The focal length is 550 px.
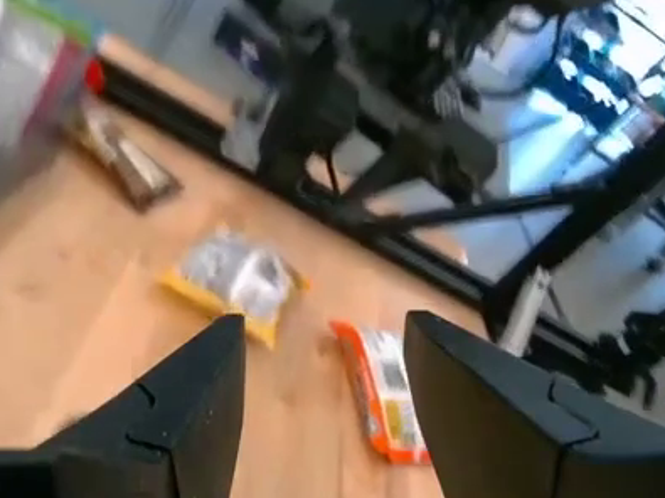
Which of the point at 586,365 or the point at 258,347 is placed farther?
the point at 586,365

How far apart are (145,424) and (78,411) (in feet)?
1.15

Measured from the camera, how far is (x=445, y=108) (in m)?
0.34

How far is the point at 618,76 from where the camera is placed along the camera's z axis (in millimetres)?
4945

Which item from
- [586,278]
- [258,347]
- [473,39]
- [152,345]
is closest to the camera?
[473,39]

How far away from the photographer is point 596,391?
875 millimetres

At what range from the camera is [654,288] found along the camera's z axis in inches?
170.58

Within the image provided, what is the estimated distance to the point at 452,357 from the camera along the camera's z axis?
3.38 inches

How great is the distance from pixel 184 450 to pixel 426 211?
2.250ft

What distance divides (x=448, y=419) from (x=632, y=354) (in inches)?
35.08

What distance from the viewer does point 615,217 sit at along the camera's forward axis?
0.71m

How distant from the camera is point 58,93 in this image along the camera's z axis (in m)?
0.45

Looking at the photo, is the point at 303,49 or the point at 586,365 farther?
the point at 586,365

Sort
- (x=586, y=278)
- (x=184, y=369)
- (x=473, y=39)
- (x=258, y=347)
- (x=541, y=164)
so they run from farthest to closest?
(x=541, y=164), (x=586, y=278), (x=258, y=347), (x=473, y=39), (x=184, y=369)

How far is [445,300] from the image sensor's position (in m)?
0.78

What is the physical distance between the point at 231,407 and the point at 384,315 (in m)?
0.59

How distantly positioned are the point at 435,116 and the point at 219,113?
1.652 feet

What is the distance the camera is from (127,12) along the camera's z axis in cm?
283.7

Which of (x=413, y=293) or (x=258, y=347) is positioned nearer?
(x=258, y=347)

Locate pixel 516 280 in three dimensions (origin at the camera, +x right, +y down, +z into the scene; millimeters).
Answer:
(247, 42, 777)

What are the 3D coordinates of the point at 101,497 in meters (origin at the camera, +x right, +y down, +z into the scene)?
(-0.018, 0.019, 0.040)

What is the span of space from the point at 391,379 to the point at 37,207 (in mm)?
365

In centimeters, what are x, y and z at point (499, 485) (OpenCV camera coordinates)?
(2.1, 3.1, 7.5)
